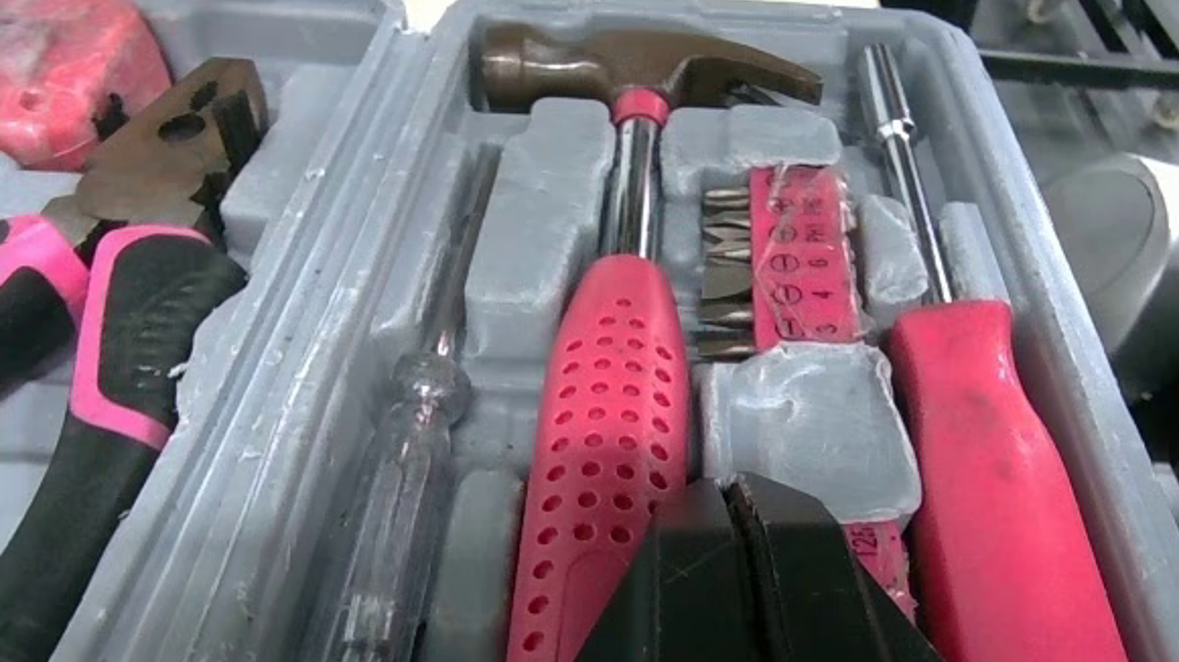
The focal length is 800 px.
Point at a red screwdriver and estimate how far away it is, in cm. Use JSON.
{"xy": [1017, 614], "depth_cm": 9.1}
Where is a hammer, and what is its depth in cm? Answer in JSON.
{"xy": [611, 447], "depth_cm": 10.3}
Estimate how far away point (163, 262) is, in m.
0.12
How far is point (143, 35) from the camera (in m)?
0.16
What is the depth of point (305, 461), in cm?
9.9
